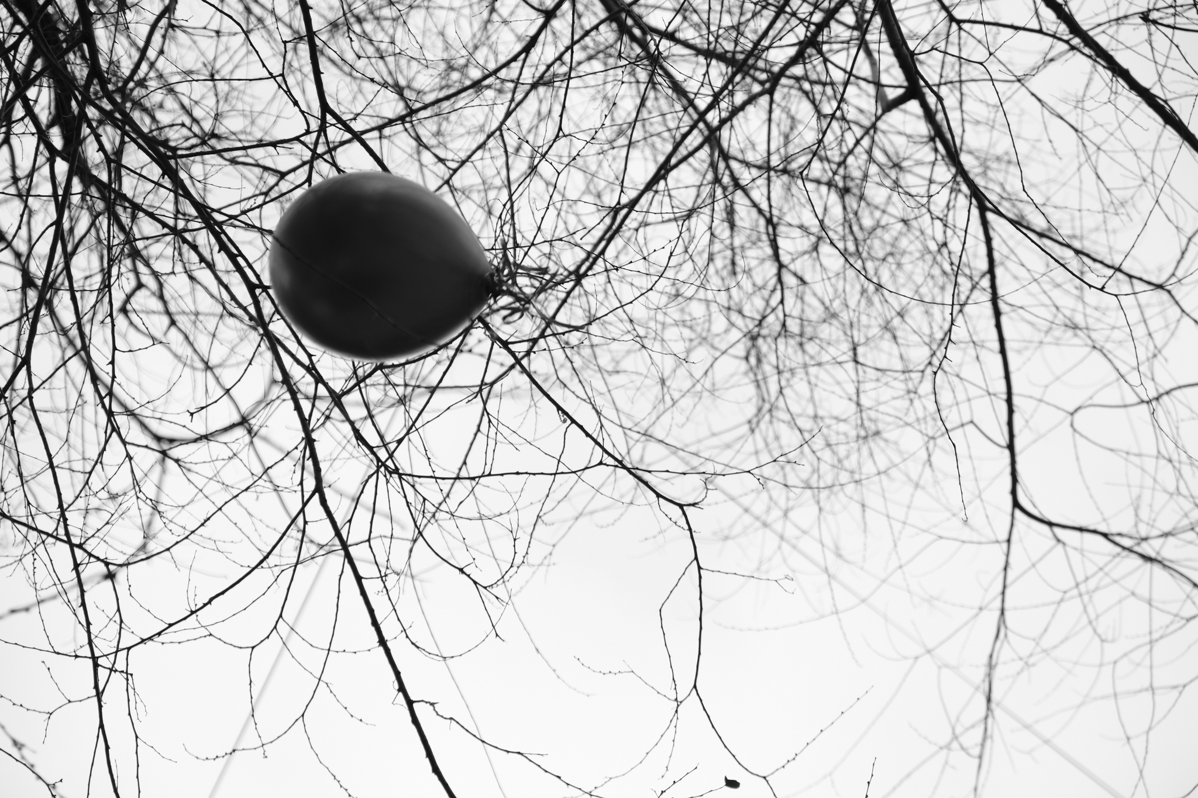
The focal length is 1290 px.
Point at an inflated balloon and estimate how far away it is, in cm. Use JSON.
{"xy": [377, 266], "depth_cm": 166.3}
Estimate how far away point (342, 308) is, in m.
1.68
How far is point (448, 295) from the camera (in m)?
1.72
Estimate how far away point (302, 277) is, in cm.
168.0
